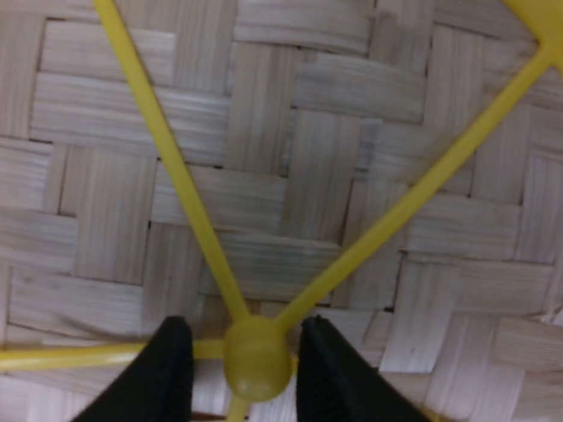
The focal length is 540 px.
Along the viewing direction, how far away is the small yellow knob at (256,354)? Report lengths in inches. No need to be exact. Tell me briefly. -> From the lens, the small yellow knob at (256,354) is about 4 in away.
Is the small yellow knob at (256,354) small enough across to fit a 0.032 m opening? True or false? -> True
